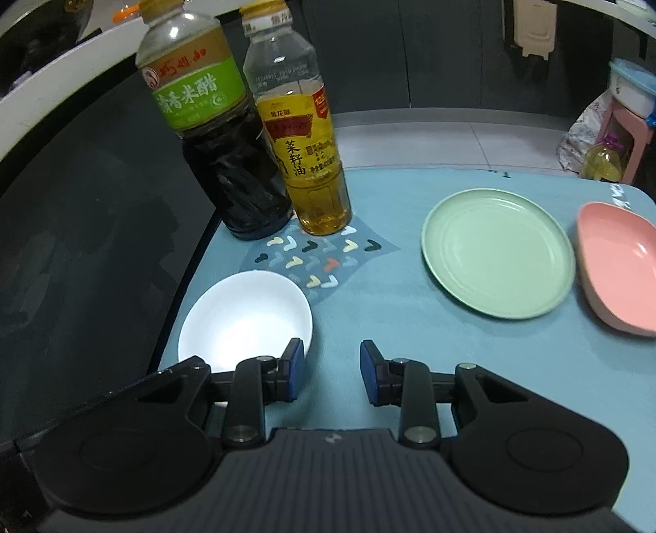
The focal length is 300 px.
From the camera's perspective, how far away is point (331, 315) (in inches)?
9.59

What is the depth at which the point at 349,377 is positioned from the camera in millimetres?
211

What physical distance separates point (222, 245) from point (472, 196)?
26.9 cm

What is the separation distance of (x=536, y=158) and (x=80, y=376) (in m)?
1.561

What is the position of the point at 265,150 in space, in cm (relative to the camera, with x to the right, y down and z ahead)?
(-5.8, -10.8, 25.3)

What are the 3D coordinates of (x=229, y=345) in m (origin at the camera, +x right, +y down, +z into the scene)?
(-0.079, 0.058, 0.227)

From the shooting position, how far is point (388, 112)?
1276 millimetres

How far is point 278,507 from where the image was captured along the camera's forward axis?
0.037 meters

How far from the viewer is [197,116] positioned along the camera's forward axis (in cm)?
19.5

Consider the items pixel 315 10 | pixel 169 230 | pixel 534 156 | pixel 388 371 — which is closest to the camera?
pixel 388 371

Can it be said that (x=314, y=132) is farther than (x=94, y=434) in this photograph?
Yes

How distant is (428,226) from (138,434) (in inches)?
10.19

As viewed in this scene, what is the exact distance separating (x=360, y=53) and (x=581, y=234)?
123.9 centimetres

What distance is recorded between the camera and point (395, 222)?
28.7 centimetres

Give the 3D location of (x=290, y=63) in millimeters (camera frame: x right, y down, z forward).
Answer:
(-27, -138, 167)

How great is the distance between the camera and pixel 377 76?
113.0cm

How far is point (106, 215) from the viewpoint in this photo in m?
0.291

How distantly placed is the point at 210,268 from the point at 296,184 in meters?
0.133

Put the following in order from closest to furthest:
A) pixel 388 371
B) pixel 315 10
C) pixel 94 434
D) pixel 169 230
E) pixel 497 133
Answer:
pixel 94 434
pixel 388 371
pixel 169 230
pixel 315 10
pixel 497 133

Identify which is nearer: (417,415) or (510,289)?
(417,415)

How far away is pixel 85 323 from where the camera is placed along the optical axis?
0.851 ft

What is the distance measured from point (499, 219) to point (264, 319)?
9.16 inches

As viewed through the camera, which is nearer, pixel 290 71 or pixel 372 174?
pixel 290 71
